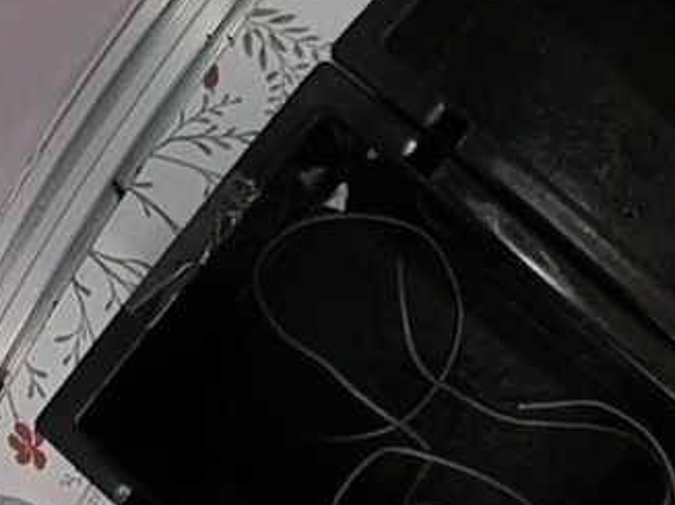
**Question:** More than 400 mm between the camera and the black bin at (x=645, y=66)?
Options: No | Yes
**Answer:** No

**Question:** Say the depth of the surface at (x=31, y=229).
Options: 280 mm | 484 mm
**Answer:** 280 mm

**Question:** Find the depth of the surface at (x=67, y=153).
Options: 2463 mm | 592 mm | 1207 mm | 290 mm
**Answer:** 290 mm

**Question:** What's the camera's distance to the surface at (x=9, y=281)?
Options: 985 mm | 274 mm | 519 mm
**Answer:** 274 mm

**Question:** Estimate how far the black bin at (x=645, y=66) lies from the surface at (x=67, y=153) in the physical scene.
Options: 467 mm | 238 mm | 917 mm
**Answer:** 238 mm

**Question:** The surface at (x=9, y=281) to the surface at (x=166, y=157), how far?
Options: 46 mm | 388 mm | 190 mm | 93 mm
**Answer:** 93 mm

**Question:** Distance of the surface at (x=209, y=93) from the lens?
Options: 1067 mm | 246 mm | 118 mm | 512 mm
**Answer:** 246 mm

